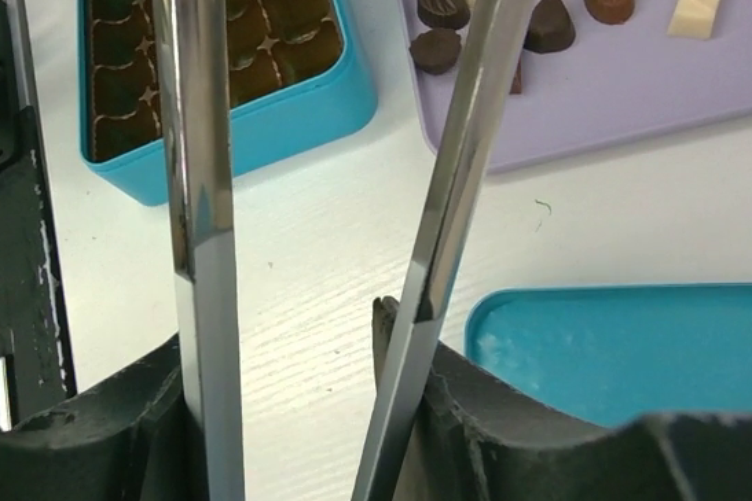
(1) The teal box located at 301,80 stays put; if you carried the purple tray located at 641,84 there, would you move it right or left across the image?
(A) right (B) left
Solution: B
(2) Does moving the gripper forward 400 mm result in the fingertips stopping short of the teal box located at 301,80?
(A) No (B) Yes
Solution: A
